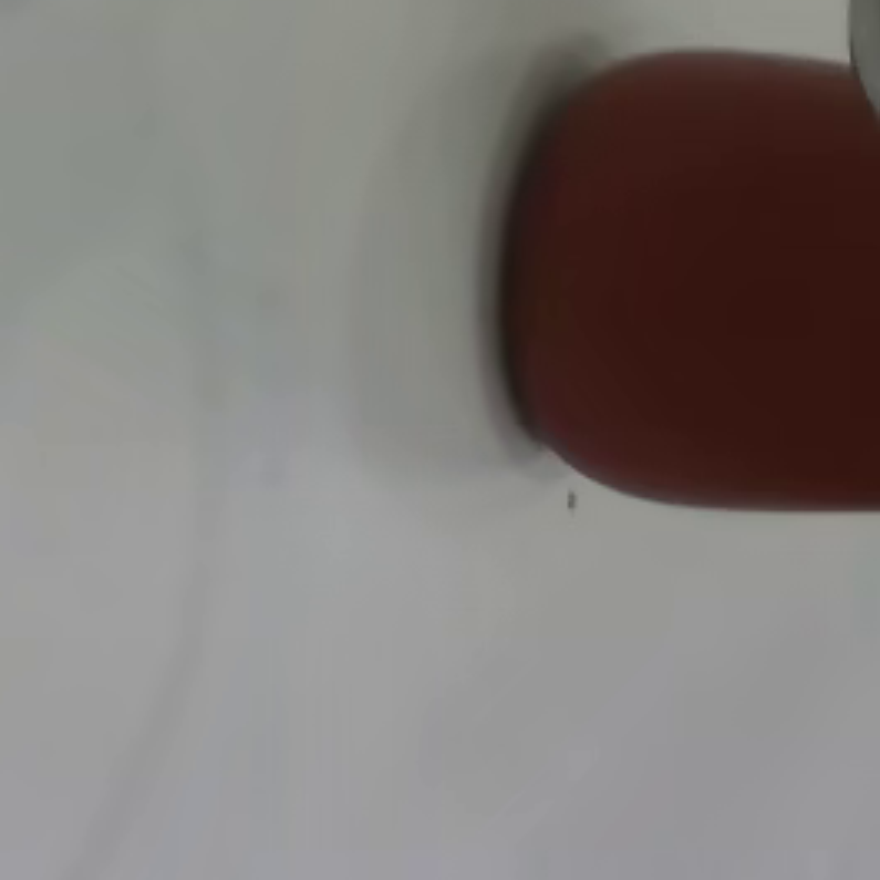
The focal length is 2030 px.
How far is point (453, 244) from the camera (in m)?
0.377
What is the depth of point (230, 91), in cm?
30.7
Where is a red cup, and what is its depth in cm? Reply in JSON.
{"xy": [762, 310], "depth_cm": 36.1}
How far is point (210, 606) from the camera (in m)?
0.310
